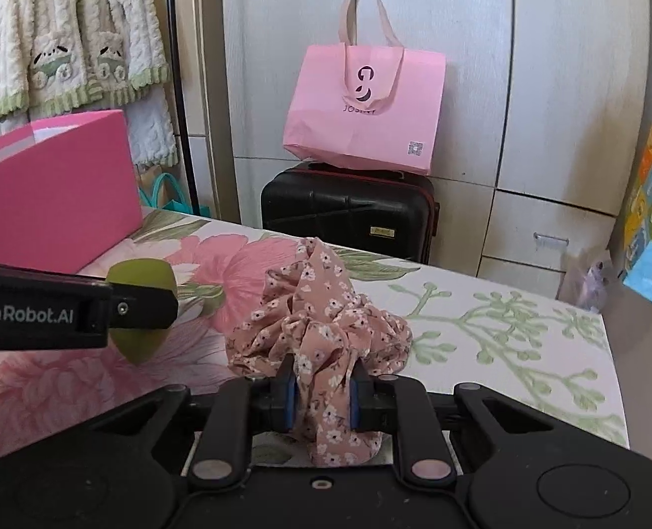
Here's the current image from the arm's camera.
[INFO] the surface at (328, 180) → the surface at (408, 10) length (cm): 44.0
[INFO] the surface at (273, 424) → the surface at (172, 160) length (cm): 129.2
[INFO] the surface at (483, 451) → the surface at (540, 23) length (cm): 88.2
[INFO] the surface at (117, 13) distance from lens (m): 0.787
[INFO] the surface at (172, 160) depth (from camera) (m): 1.197
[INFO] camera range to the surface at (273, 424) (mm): 91
